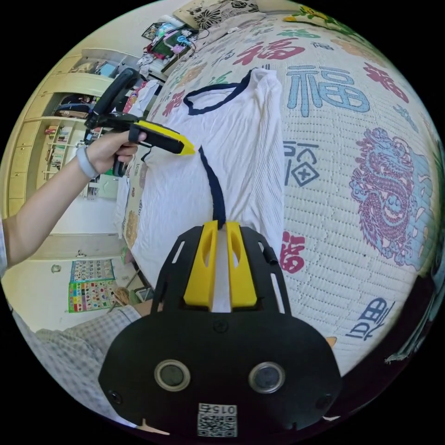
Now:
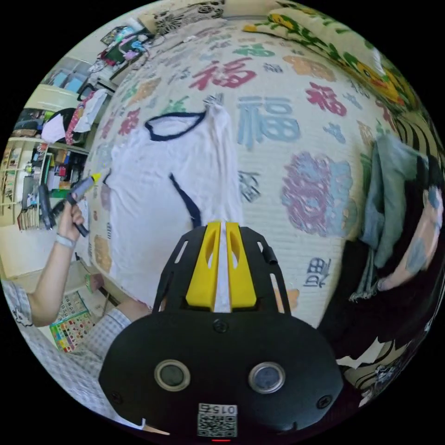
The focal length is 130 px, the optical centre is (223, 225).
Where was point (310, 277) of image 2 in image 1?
[359, 325]
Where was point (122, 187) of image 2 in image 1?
[157, 165]
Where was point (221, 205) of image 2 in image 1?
[257, 187]
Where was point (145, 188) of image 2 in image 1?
[175, 165]
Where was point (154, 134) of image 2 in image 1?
[192, 108]
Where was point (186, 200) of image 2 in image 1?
[211, 179]
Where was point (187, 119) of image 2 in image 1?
[228, 90]
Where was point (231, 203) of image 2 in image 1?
[273, 185]
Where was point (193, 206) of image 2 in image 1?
[220, 186]
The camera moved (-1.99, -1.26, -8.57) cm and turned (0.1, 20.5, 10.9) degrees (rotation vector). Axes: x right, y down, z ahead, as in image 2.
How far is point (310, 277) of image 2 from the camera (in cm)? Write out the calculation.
In image 1: (359, 325)
Lens distortion: too large to triangulate
Estimated depth ≈ 21.4 cm
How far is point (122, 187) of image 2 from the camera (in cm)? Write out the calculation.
In image 1: (157, 165)
Lens distortion: too large to triangulate
Estimated depth ≈ 33.2 cm
